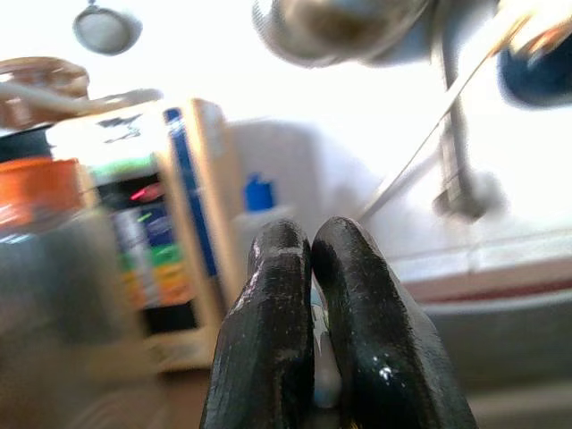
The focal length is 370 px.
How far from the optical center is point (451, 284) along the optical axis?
0.494 meters

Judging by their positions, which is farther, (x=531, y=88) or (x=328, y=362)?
(x=531, y=88)

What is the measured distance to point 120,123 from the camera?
32.3 cm

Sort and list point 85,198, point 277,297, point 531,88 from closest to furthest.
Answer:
point 277,297, point 85,198, point 531,88

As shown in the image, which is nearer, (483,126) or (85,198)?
(85,198)

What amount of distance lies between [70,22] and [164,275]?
1.238 feet

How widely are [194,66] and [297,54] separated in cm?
14.5

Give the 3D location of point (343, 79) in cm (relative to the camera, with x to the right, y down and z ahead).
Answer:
(7.6, -18.2, 48.4)

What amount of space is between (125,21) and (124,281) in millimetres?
368

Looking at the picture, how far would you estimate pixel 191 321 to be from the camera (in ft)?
1.166

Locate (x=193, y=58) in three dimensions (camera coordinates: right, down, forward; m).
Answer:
(-0.130, -0.214, 0.490)

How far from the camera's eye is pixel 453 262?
51.8 centimetres

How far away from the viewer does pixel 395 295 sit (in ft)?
0.209

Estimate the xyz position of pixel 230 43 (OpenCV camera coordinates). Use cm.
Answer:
(-7.9, -23.1, 48.4)

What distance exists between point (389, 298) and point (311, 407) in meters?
0.023

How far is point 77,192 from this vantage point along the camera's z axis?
0.272 metres

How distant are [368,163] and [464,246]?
185 millimetres

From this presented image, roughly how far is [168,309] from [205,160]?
0.502 ft

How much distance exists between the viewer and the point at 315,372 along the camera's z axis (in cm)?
6.4

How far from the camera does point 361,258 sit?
72 mm

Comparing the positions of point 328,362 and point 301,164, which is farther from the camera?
point 301,164

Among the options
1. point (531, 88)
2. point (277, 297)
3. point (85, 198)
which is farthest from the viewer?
point (531, 88)

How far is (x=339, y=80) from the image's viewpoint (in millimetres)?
485
